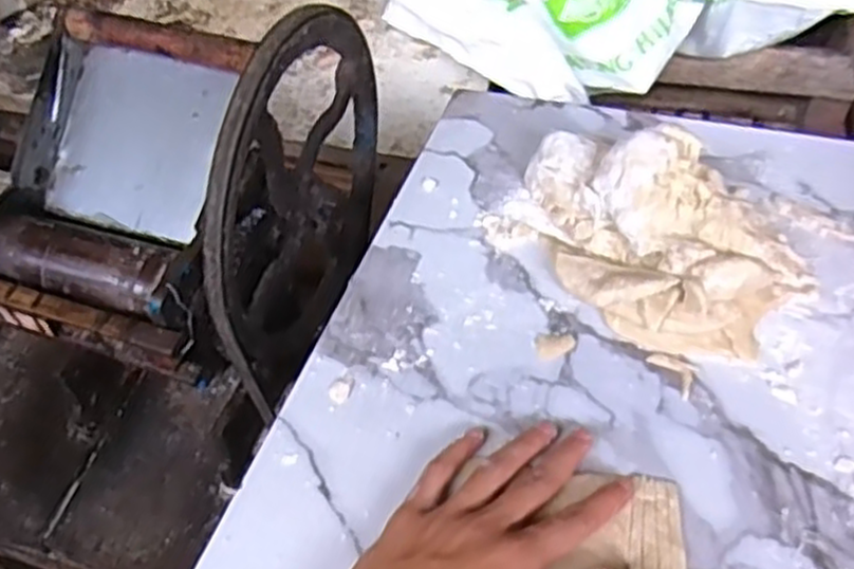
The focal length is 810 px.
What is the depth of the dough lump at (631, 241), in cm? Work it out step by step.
Endpoints: (538, 146), (765, 315)
Physical size ≈ 17.7 cm
Apparent size = √((765 − 538)² + (315 − 146)²) = 283 px
Distance = focal length × physical size / apparent size = 810 × 17.7 / 283 = 50.7 cm
